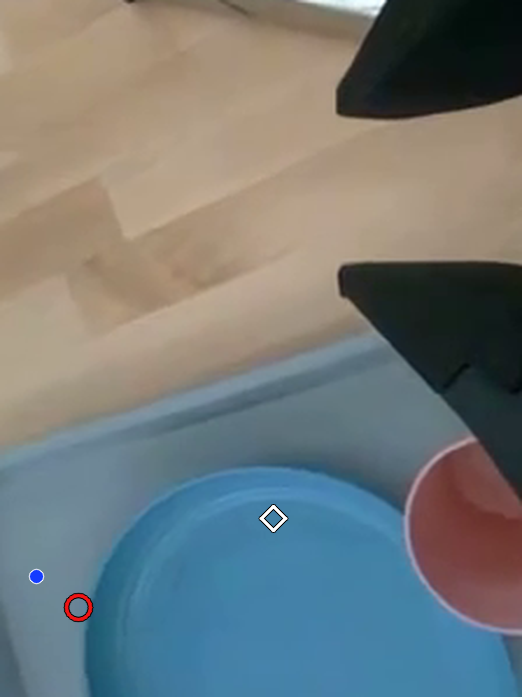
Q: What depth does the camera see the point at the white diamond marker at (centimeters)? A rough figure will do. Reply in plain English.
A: I'd say 46 centimeters.
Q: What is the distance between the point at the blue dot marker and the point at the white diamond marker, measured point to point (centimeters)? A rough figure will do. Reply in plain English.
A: Around 18 centimeters, point to point.
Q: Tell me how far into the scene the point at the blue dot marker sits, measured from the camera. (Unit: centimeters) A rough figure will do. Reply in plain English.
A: I'd estimate 52 centimeters.
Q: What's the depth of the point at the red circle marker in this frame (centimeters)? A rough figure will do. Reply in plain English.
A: It's about 51 centimeters away.
